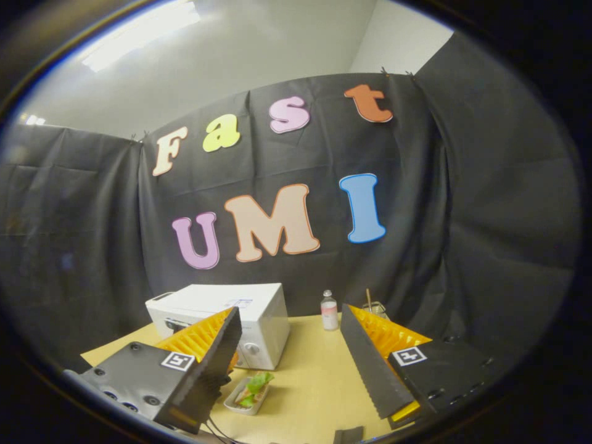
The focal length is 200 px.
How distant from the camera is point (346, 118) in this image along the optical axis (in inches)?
29.37

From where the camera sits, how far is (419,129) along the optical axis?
26.38 inches

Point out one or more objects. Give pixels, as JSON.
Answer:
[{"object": "wooden table", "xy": [317, 382]}, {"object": "strip light", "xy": [139, 31]}]

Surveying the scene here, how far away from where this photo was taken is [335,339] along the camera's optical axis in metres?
0.563

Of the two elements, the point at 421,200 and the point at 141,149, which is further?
the point at 141,149

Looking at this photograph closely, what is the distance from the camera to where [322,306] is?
0.651 metres

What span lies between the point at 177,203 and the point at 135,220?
0.374 metres

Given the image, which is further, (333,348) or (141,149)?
(141,149)

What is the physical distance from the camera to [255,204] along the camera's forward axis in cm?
81.2

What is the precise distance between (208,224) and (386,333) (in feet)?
2.896

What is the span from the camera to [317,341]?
1.848ft

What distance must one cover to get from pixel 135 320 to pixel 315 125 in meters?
1.516

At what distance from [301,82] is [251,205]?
778mm

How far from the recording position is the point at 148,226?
92.1cm

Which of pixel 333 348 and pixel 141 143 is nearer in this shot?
pixel 333 348

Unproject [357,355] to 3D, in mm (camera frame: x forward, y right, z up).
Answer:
(93, 40, -95)

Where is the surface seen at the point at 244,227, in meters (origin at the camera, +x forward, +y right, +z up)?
(0.820, -0.218, -0.028)

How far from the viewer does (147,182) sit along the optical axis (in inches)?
36.48
